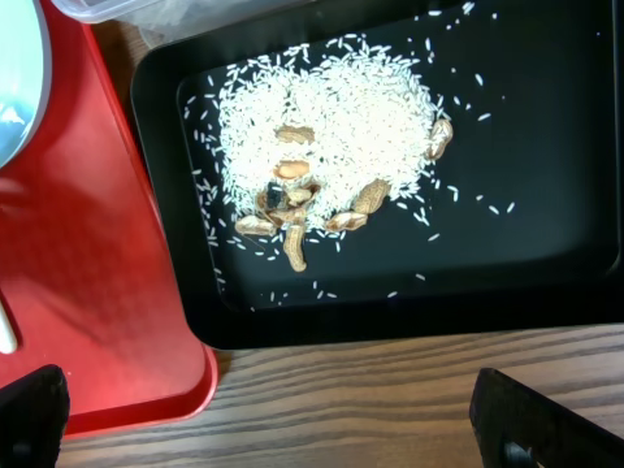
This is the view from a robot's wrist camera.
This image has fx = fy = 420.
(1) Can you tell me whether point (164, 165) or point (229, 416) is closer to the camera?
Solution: point (164, 165)
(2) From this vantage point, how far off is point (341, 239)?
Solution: about 0.277 m
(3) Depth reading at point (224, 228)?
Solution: about 0.286 m
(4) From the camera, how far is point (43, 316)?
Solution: about 0.329 m
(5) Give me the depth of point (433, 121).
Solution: about 0.252 m
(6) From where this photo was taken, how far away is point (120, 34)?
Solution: about 0.268 m
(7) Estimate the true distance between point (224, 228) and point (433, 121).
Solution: about 0.148 m
